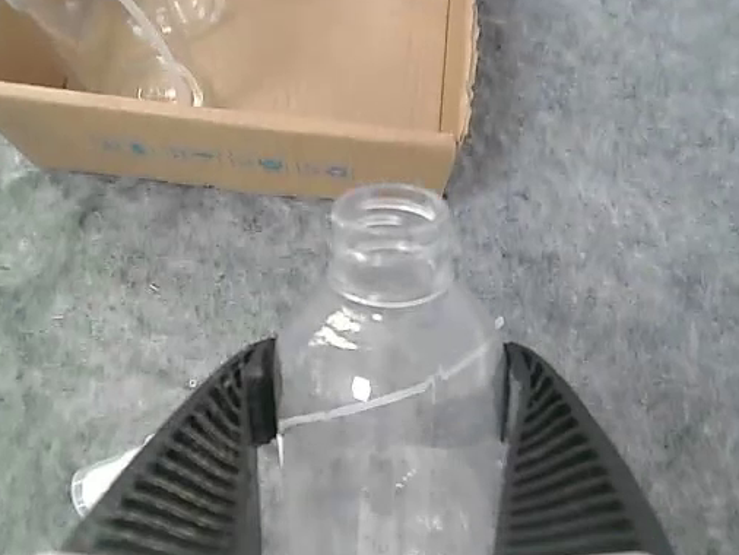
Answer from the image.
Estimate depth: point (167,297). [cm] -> 25.2 cm
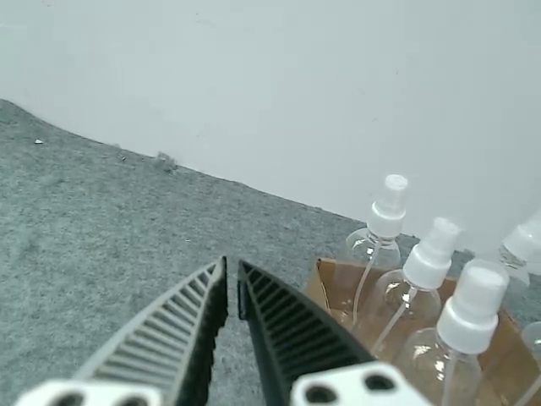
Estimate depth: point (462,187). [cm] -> 45.0 cm
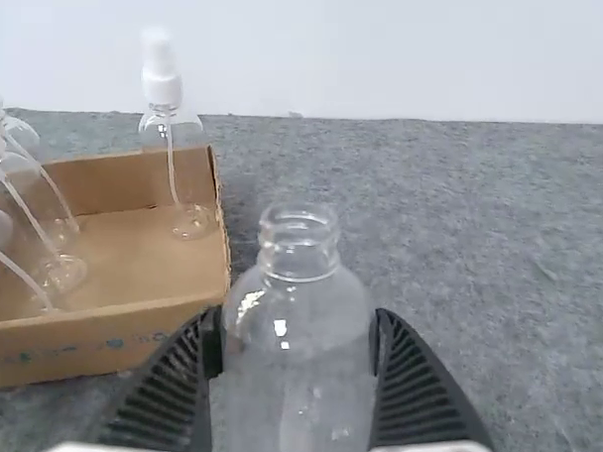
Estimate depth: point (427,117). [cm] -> 46.5 cm
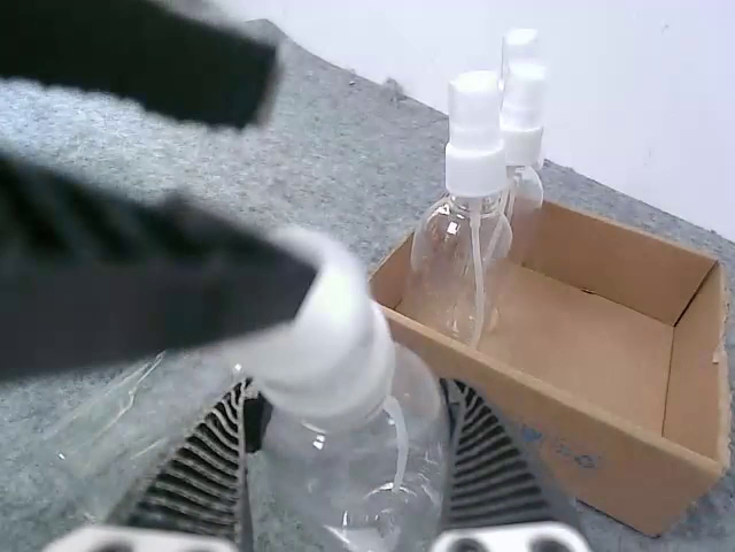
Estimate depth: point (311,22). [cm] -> 57.3 cm
